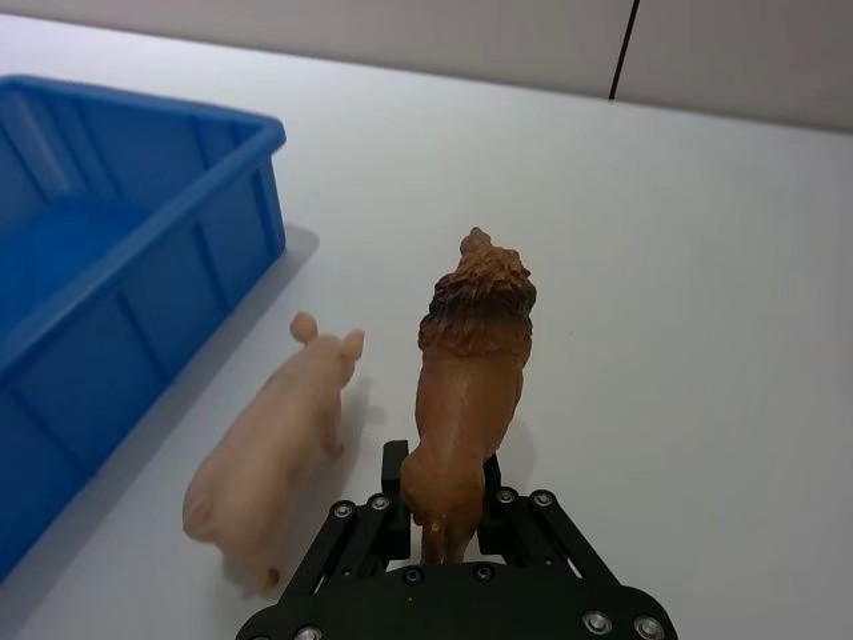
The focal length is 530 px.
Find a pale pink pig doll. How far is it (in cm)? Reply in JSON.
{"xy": [272, 454], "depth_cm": 15.6}
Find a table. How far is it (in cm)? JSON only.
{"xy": [692, 268], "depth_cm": 29.5}
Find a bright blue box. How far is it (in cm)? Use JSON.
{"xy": [133, 307], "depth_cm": 19.5}
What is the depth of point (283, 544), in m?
0.184
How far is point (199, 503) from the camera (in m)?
0.144
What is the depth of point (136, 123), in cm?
28.1
